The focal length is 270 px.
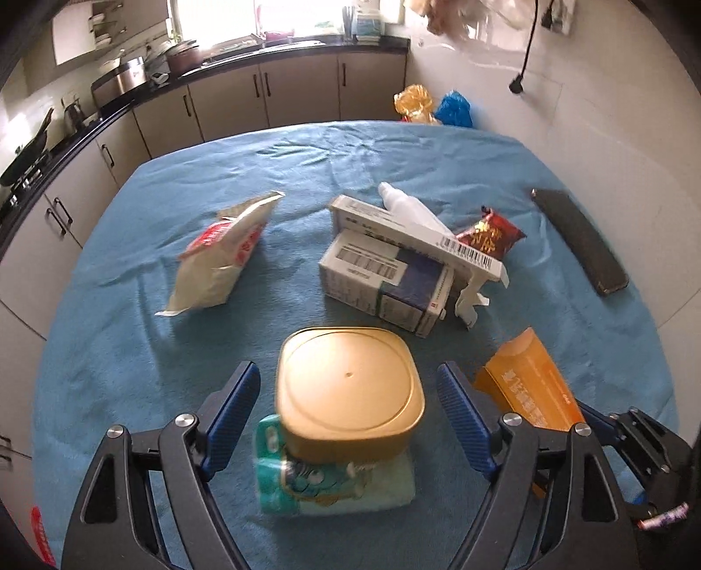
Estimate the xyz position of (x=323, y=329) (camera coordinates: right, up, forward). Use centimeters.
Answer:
(-1.2, -1.9, 13.2)

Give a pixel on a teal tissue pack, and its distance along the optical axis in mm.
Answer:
(333,486), 102 mm

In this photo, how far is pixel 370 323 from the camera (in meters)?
0.17

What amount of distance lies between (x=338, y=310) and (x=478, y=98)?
814 mm

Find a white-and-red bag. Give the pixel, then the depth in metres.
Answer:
[219, 258], 0.164 metres

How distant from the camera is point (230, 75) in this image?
0.86 metres

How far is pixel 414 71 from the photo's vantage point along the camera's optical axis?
895mm

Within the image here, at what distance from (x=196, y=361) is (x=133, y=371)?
6.0cm

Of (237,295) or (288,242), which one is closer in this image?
(237,295)

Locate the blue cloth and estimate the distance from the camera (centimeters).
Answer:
(184, 364), 15.4 centimeters

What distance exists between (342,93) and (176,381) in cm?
135.9

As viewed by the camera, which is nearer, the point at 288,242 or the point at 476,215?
the point at 288,242

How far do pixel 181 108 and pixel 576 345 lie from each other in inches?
62.29

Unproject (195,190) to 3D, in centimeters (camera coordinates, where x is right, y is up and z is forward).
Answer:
(-18.1, 12.0, 26.7)

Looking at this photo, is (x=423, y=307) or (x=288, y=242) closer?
(x=423, y=307)

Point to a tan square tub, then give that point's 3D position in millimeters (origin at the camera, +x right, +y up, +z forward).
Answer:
[348, 390], at (0, -41, 107)

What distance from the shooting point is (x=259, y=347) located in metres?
0.16

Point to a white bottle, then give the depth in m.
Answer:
(408,205), 0.203 m

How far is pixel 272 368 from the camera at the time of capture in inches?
6.13

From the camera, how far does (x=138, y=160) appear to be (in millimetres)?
951

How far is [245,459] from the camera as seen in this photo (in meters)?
0.12

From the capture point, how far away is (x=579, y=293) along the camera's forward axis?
0.19 m
